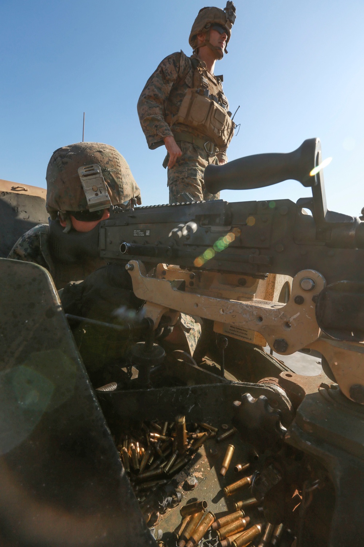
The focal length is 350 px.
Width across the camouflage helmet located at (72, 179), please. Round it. 8 inches
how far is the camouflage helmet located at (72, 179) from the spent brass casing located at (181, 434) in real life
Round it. 26 inches
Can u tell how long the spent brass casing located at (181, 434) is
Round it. 2 inches
